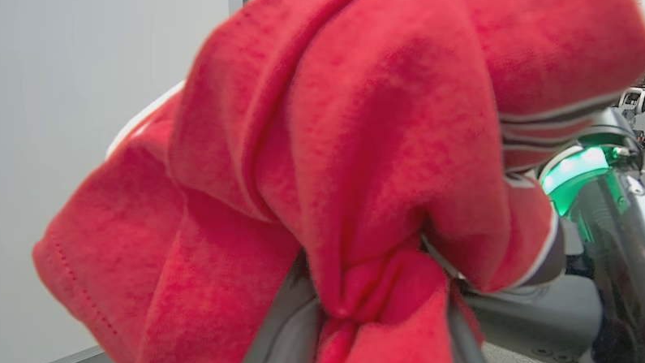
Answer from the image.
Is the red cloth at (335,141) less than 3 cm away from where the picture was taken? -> no
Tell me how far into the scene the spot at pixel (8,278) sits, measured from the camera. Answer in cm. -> 65 cm
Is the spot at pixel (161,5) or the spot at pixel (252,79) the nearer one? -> the spot at pixel (252,79)
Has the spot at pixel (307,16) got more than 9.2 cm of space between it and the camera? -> no
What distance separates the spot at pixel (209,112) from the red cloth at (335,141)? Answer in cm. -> 3 cm
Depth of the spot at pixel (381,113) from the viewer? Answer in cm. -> 6 cm
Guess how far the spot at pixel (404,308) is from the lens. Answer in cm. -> 7 cm
